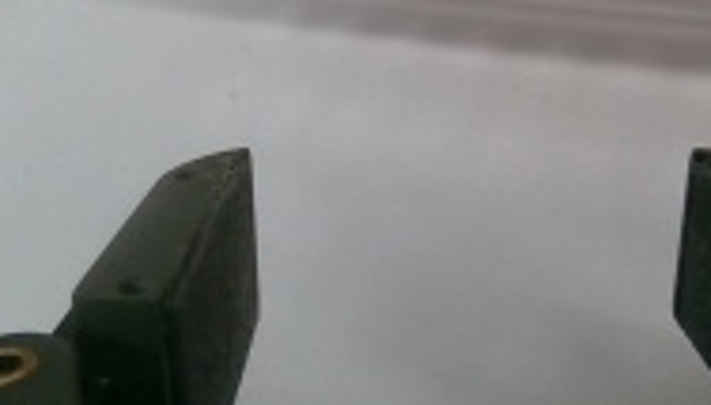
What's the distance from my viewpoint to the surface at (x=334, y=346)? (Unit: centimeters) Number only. 13.2
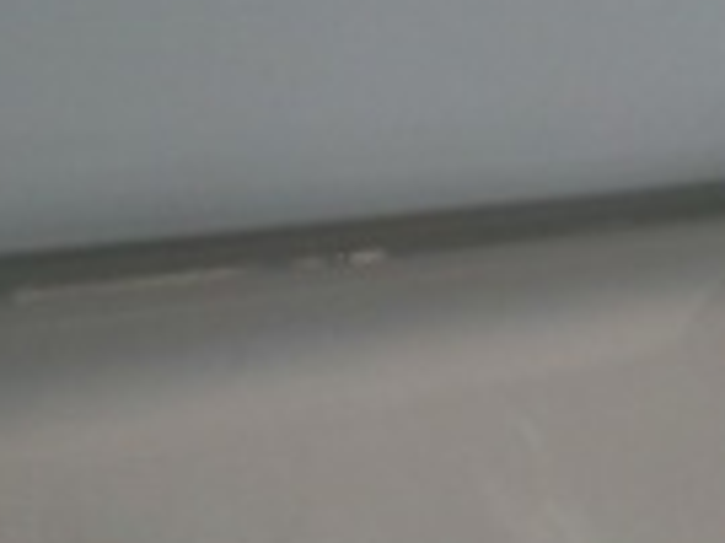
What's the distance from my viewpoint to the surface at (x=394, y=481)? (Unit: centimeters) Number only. 19.1
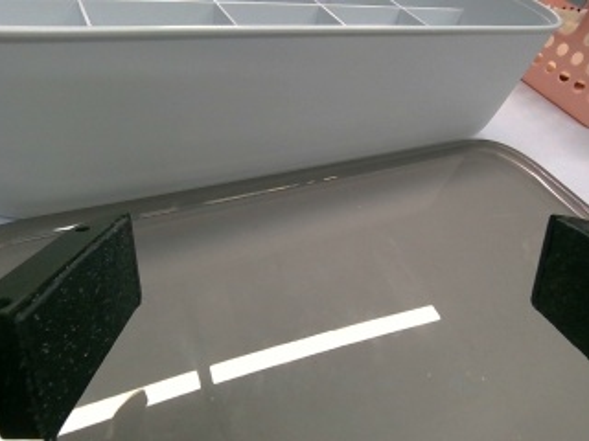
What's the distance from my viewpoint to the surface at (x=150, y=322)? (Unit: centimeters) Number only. 13.6
